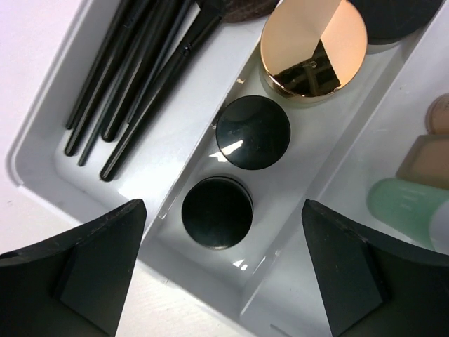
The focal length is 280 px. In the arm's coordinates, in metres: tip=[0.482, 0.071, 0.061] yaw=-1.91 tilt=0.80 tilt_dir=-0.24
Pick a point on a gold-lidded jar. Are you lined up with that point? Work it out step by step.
Gold-lidded jar: pixel (313, 40)
Spot straight below the gripper: (226, 199)
Gap right in the image: about 0.048 m
Gap up in the image: about 0.088 m
Image right, in the arm's axes = (cos(yaw), sin(yaw)) = (cos(-1.91), sin(-1.91)) = (-0.333, -0.943)
Image up, in the arm's axes = (-sin(yaw), cos(yaw)) = (0.943, -0.333)
Move = gap right * image right + gap up * image up = 0.048 * (-0.333, -0.943) + 0.088 * (0.943, -0.333) = (0.067, -0.075) m
Goal = tip + move = (0.482, 0.071) + (0.067, -0.075) = (0.549, -0.004) m
Distance to move = sqrt(0.067^2 + (-0.075)^2) = 0.101 m
Lined up (within 0.02 m)? 0.101 >= 0.02, so no
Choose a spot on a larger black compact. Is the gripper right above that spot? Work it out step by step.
Larger black compact: pixel (390, 20)
Spot straight below the gripper: (226, 199)
Gap right in the image: about 0.095 m
Gap up in the image: about 0.103 m
Image right, in the arm's axes = (cos(yaw), sin(yaw)) = (cos(-1.91), sin(-1.91)) = (-0.333, -0.943)
Image up, in the arm's axes = (-sin(yaw), cos(yaw)) = (0.943, -0.333)
Move = gap right * image right + gap up * image up = 0.095 * (-0.333, -0.943) + 0.103 * (0.943, -0.333) = (0.065, -0.124) m
Goal = tip + move = (0.482, 0.071) + (0.065, -0.124) = (0.547, -0.053) m
Distance to move = sqrt(0.065^2 + (-0.124)^2) = 0.140 m
Lined up (within 0.02 m)? 0.140 >= 0.02, so no
